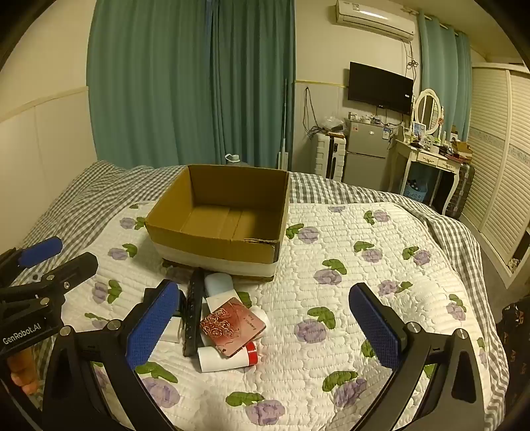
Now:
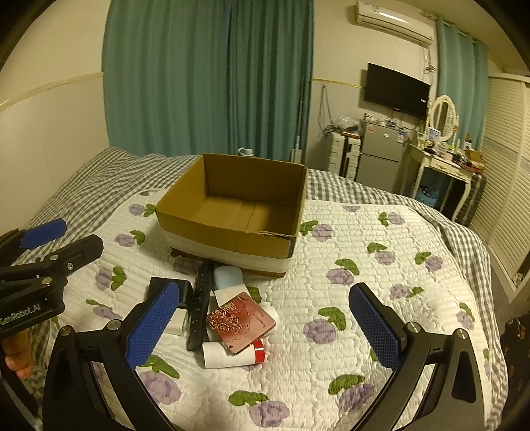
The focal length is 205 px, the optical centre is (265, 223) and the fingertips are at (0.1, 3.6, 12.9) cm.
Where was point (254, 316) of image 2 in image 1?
[244, 320]
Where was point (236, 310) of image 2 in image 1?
[227, 315]
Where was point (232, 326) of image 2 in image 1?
[224, 331]
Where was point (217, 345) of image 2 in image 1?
[211, 349]
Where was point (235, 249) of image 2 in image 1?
[223, 257]
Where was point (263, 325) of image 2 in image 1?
[253, 328]
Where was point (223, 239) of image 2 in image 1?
[210, 248]
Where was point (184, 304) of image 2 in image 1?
[178, 312]
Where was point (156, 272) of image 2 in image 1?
[149, 283]
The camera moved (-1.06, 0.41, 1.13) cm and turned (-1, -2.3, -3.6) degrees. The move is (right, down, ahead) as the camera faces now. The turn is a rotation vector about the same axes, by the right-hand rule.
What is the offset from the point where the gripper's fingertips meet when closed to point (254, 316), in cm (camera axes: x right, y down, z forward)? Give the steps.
Same point in image 1: (244, 320)
Lens distortion: small
With the camera's turn undone = (244, 320) rotated by (1, 2.3, 3.6) degrees = (247, 314)
Shift in x = 247 - 254 = -7 px, too small to triangulate
Depth by eye ≈ 23.5 cm
Right of the camera ≈ -1.3 cm
Down from the camera ≈ 11.5 cm
From the fingertips = (right, down, depth) - fingertips = (-1.3, 11.5, 23.5) - (0.1, 3.6, 12.9) = (-1.4, 7.9, 10.6) cm
If I closed now, would that point be between the fingertips? no
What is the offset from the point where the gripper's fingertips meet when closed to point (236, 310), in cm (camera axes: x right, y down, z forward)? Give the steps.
Same point in image 1: (227, 315)
Lens distortion: small
With the camera's turn undone = (227, 315) rotated by (1, 2.3, 3.6) degrees = (230, 308)
Shift in x = 230 - 236 = -6 px, too small to triangulate
Depth by eye ≈ 24.6 cm
Right of the camera ≈ -3.8 cm
Down from the camera ≈ 11.2 cm
From the fingertips = (right, down, depth) - fingertips = (-3.8, 11.2, 24.6) - (0.1, 3.6, 12.9) = (-3.9, 7.6, 11.7) cm
If I closed now, would that point be between the fingertips? no
